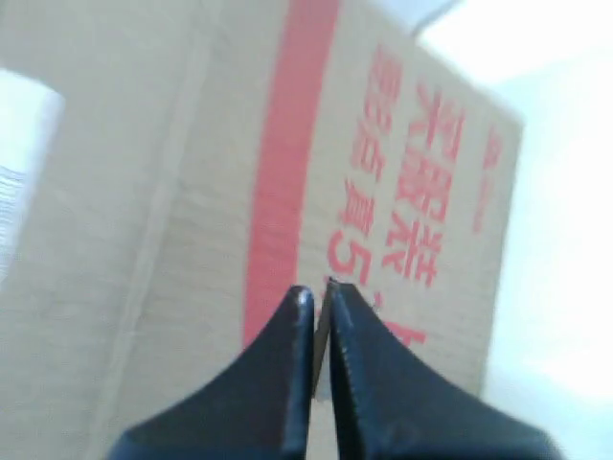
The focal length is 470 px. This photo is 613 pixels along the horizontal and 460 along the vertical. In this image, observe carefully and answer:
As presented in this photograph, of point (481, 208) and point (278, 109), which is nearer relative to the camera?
point (278, 109)

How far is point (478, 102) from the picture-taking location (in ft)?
0.77

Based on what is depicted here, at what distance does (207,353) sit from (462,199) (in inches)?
5.57

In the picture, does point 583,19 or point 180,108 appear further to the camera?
point 583,19

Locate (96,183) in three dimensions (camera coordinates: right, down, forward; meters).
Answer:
(-0.061, -0.008, 0.140)

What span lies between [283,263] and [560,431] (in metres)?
0.14

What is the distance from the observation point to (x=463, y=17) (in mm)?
322

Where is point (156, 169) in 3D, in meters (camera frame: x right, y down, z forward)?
(-0.046, -0.013, 0.148)

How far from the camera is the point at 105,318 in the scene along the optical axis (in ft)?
0.47

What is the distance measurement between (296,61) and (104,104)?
2.69 inches

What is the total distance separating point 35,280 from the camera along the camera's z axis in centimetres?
13.3

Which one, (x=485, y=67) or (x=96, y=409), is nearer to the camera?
(x=96, y=409)

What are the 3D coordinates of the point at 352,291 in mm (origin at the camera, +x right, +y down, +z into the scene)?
(11, 19, 110)

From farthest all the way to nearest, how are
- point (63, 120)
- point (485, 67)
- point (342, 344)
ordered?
point (485, 67), point (63, 120), point (342, 344)

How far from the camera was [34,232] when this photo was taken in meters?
0.13

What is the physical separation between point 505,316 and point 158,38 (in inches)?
8.05

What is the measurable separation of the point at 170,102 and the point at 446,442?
128 mm

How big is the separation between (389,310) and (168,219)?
0.10m

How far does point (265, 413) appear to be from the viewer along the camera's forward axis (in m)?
0.06

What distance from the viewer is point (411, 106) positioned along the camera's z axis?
8.16 inches

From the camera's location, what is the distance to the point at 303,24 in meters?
0.17

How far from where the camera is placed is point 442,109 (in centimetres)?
21.9

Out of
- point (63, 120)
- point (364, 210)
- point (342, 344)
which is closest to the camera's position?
point (342, 344)
